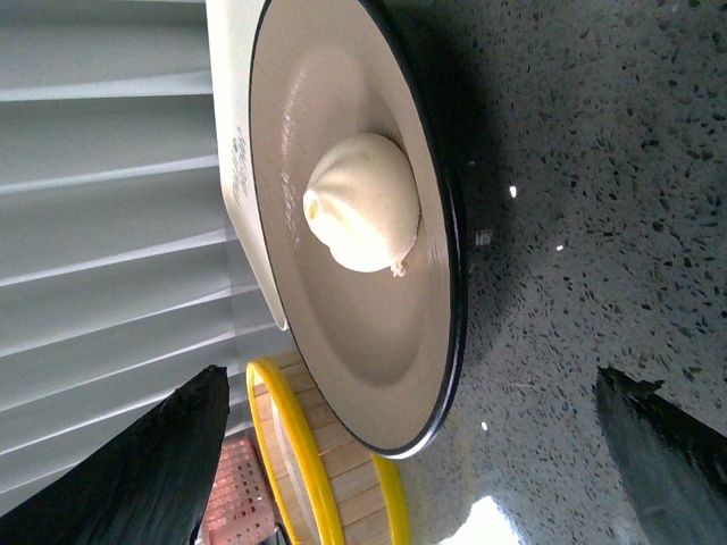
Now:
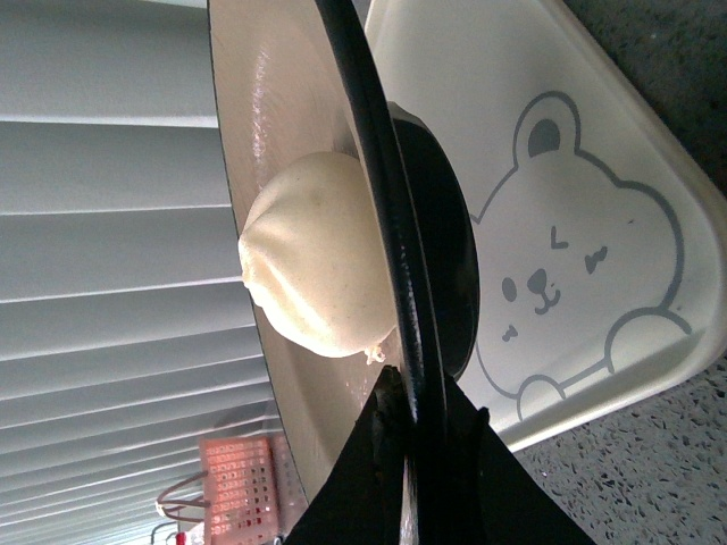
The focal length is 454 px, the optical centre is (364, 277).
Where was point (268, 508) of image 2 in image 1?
[260, 496]
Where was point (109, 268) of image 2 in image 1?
[66, 245]
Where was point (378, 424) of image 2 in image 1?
on the gripper
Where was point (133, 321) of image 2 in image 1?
[95, 306]
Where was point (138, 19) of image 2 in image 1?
[55, 16]
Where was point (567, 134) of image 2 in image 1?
out of view
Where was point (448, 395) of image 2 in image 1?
on the gripper
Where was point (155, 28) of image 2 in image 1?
[69, 21]
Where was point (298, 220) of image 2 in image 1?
moved
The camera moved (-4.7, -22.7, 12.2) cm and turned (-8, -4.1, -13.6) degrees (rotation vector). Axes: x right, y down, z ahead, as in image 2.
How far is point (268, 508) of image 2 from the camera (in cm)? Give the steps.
Same point in image 1: (260, 496)
Lens distortion: small
Without the rotation = (260, 496) rotated by (8, 4.1, 13.6) degrees = (260, 396)
Parallax in y = 396 - 508 = -112 px
Pixels from centre = 396 - 277 = 119 px
Depth = (focal length * move down - pixels from centre * move ahead) / parallax = (454 * (-22.7) - 119 * 12.2) / (-112) = (-10305.8 - 1451.8) / (-112) = -11757.6 / (-112) = 105.0 cm
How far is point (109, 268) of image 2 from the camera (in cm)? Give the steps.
Same point in image 1: (66, 245)
Lens distortion: small
Without the rotation = (66, 245) rotated by (8, 4.1, 13.6) degrees = (125, 118)
Parallax in y = 118 - 268 = -150 px
Pixels from centre = 118 - 277 = -159 px
Depth = (focal length * move down - pixels from centre * move ahead) / parallax = (454 * (-22.7) - (-159) * 12.2) / (-150) = (-10305.8 - (-1939.8)) / (-150) = -8366 / (-150) = 55.8 cm
